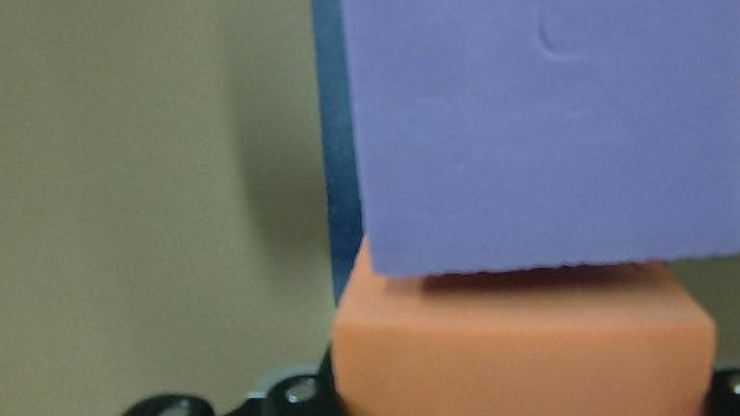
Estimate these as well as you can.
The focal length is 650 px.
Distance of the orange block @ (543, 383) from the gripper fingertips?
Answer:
2.3 inches
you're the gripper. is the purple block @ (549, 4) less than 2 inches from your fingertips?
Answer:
no
